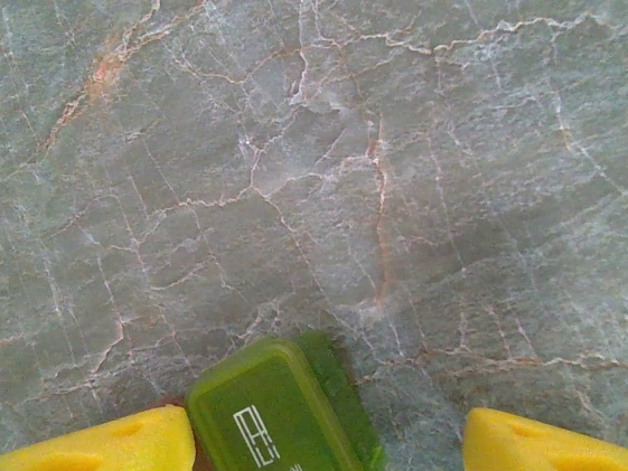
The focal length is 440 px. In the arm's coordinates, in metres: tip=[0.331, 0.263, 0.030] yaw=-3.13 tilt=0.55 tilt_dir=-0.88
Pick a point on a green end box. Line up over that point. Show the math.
Green end box: at (282, 425)
Spot straight below the gripper: (327, 429)
Error right in the image ≈ -0.009 m
Error up in the image ≈ 0.001 m
Image right, in the arm's axes = (cos(yaw), sin(yaw)) = (cos(-3.13), sin(-3.13)) = (-1.000, -0.012)
Image up, in the arm's axes = (-sin(yaw), cos(yaw)) = (0.012, -1.000)
Move = error right × image right + error up × image up = -0.009 × (-1.000, -0.012) + 0.001 × (0.012, -1.000) = (0.009, -0.001) m
Goal = tip + move = (0.331, 0.263) + (0.009, -0.001) = (0.340, 0.262) m
Length of the move = √(0.009² + (-0.001)²) = 0.009 m
Lined up before the move (within 0.02 m)? 0.009 < 0.02, so yes
